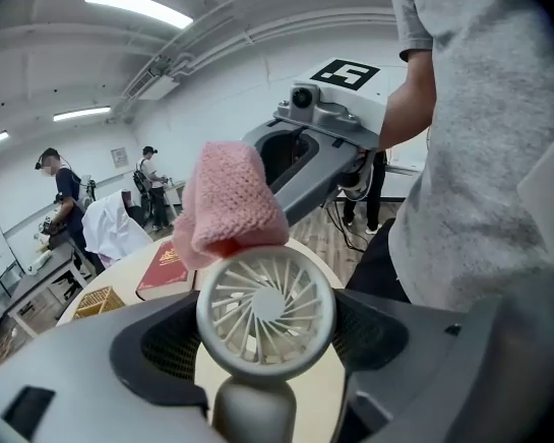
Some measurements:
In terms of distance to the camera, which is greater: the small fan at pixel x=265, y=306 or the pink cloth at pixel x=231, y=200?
The small fan.
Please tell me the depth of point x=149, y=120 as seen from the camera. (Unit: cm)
Approx. 285.2 cm.
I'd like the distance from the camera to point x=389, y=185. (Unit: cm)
Approx. 243.8 cm.
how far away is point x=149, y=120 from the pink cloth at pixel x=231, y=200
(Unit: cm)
Approx. 512.9 cm.
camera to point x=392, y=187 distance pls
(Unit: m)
Approx. 2.440 m.
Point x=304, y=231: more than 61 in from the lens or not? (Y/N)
Y.
